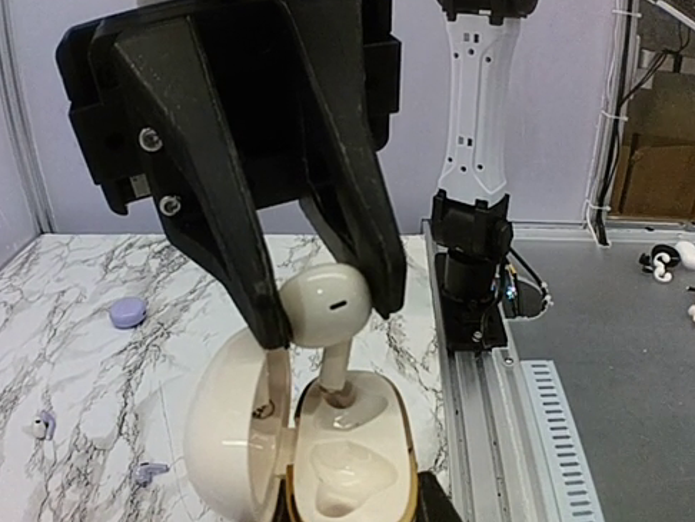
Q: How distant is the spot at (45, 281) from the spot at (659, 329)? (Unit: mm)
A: 873 millimetres
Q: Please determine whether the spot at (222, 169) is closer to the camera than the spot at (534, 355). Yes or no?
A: yes
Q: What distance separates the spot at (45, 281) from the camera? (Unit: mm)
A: 650 millimetres
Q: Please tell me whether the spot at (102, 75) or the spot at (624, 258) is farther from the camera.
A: the spot at (624, 258)
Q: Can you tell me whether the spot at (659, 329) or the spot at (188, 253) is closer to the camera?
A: the spot at (188, 253)
